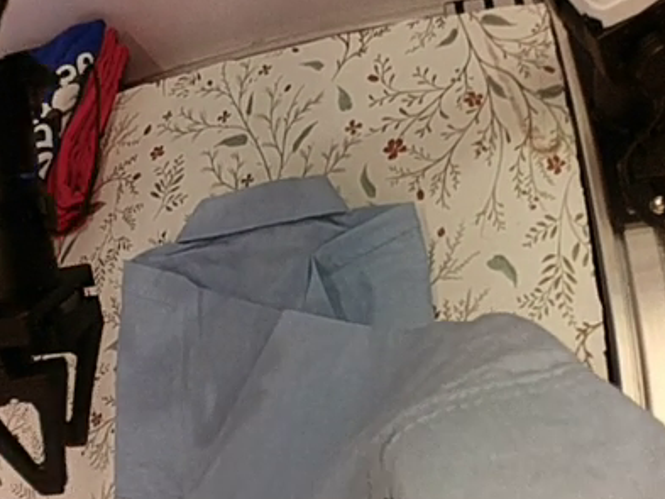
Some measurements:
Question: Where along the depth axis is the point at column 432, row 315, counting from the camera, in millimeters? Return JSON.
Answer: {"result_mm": 385}

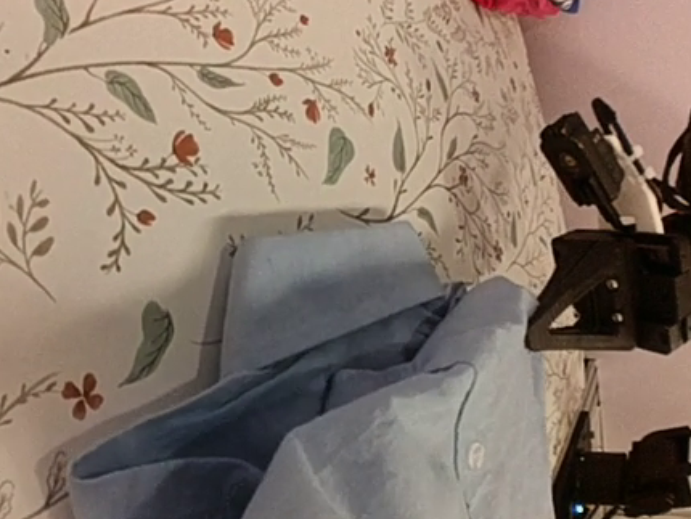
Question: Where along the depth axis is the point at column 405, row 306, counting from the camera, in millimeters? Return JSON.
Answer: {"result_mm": 254}

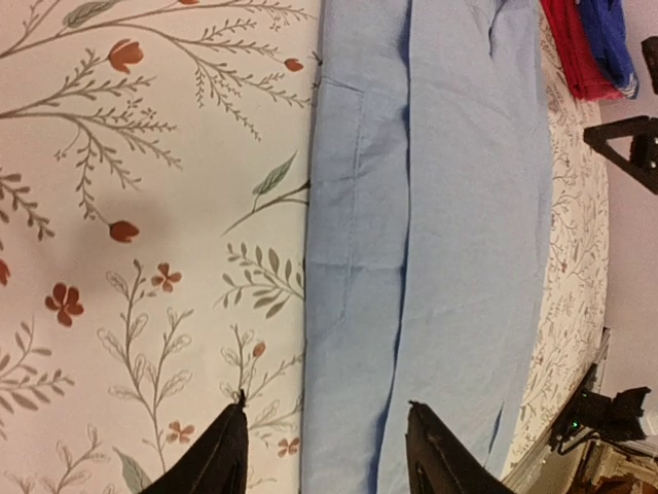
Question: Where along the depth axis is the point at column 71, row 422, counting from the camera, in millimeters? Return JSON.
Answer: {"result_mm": 112}

